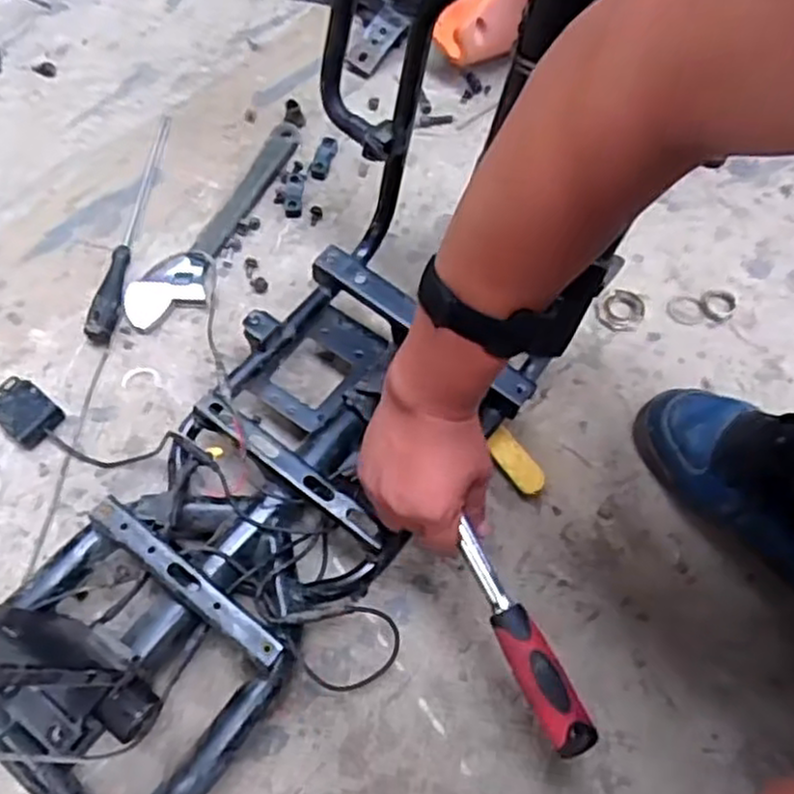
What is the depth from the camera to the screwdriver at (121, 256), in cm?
78.3
